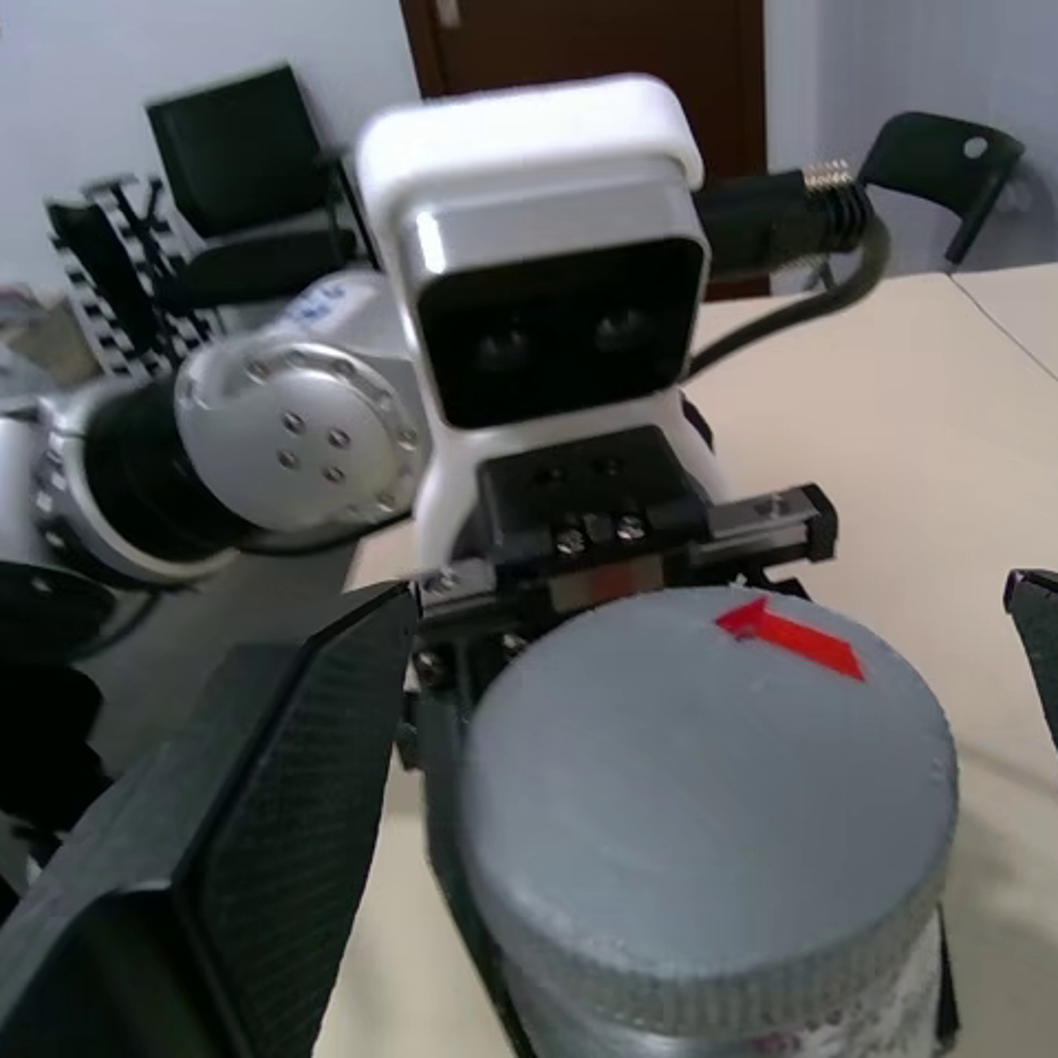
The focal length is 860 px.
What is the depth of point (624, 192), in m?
0.120
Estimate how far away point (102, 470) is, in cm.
24.9
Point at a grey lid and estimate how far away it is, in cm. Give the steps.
Pixel: (710, 821)
Edges: (463, 812), (955, 812)
Size in pixels = 955 - 463 = 492 px
Real size ~ 5.0 cm
Distance = focal length * real size / size in pixels = 860 * 5.0 / 492 = 8.7 cm
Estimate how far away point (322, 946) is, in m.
0.072
